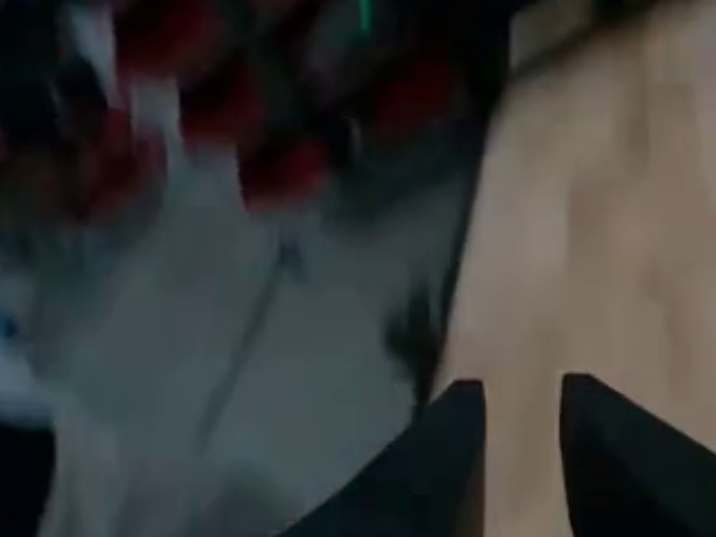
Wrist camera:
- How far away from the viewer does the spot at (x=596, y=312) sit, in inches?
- 15.5 inches.
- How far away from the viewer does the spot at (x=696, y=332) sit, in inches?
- 13.5 inches.
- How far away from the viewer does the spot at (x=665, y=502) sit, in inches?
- 2.5 inches.
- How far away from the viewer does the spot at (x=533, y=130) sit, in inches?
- 20.0 inches.
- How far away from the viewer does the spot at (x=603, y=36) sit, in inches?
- 19.8 inches.
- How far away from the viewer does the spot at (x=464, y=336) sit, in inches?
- 18.0 inches.
